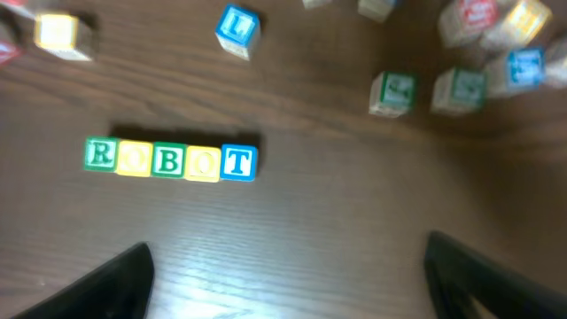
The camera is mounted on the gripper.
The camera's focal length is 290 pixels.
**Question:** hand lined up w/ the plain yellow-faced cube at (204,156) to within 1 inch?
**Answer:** Nope

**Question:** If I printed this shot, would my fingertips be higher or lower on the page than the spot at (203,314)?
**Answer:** Higher

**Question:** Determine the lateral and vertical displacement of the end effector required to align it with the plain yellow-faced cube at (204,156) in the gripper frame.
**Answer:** Left by 67 mm / down by 31 mm

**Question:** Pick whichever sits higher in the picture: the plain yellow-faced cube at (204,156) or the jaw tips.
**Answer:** The plain yellow-faced cube at (204,156)

